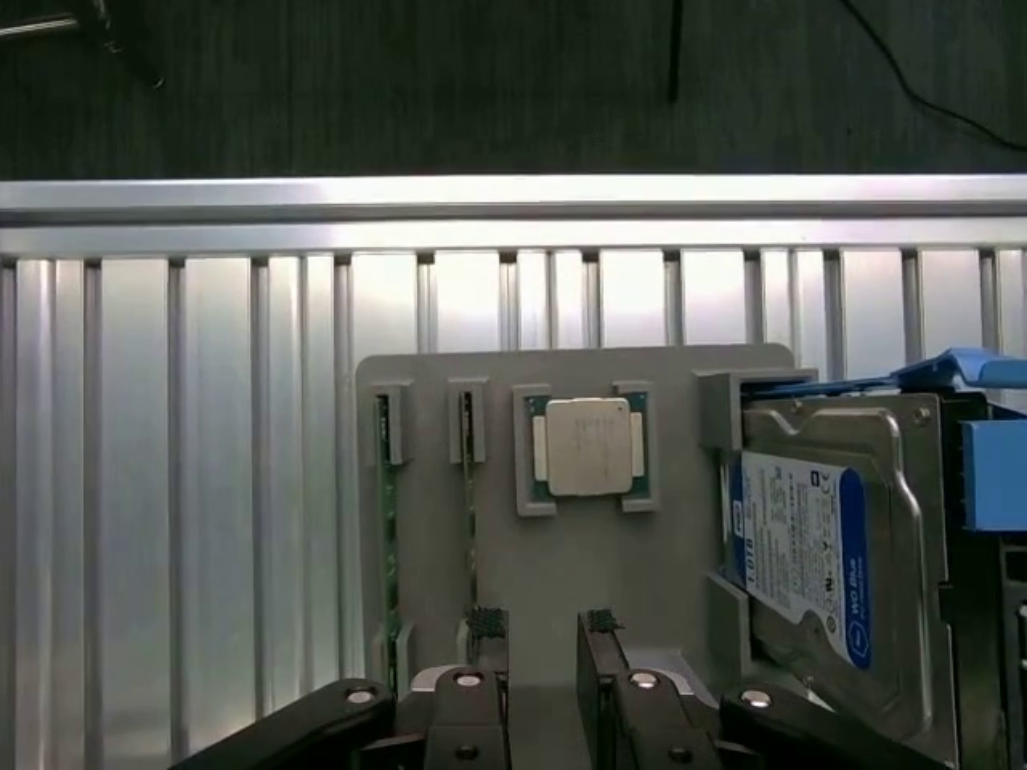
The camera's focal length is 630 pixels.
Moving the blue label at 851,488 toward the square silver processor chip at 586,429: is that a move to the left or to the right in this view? left
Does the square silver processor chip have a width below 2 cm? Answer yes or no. no
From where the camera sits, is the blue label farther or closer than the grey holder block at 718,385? closer
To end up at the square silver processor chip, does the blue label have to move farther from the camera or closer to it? farther
